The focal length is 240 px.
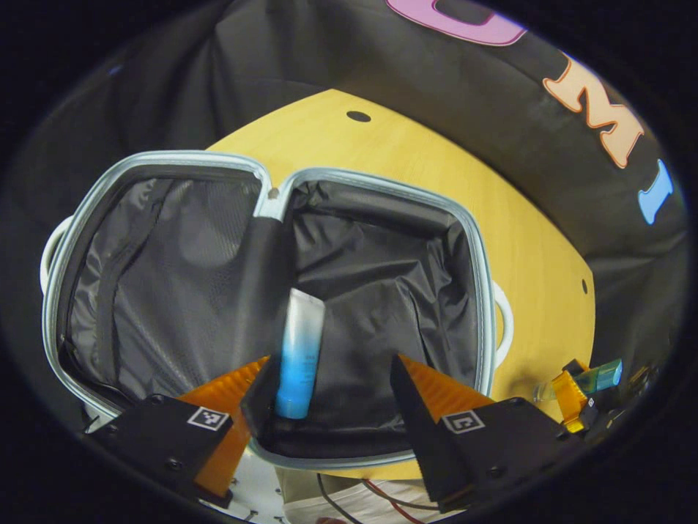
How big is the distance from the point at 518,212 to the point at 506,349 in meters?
0.395

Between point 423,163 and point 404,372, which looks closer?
point 404,372

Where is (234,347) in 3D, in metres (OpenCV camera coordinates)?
(-0.078, 0.066, 0.136)

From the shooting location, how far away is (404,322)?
245mm

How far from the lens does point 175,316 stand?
0.493 feet

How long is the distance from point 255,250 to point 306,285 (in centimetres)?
8.1

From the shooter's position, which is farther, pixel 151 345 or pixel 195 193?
pixel 195 193

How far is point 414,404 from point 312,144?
0.400 metres

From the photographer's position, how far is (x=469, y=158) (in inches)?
18.48

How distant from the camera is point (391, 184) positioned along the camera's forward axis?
231mm

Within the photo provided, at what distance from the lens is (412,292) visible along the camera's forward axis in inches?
10.25

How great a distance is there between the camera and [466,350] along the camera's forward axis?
0.213 meters

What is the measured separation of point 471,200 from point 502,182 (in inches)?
8.11

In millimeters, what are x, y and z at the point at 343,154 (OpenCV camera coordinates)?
(-7, -199, 346)

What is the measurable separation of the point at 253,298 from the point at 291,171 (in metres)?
0.228

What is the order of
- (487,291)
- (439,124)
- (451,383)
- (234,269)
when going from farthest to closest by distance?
1. (439,124)
2. (487,291)
3. (234,269)
4. (451,383)

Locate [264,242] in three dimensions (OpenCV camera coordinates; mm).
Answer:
(-66, -18, 173)

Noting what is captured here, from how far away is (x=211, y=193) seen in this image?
0.671 ft

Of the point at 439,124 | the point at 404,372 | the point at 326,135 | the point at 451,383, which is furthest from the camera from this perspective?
the point at 439,124

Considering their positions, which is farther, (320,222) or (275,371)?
(320,222)

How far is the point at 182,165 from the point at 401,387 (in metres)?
0.308

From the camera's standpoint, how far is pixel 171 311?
0.151 m

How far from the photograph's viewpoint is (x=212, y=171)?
0.673ft
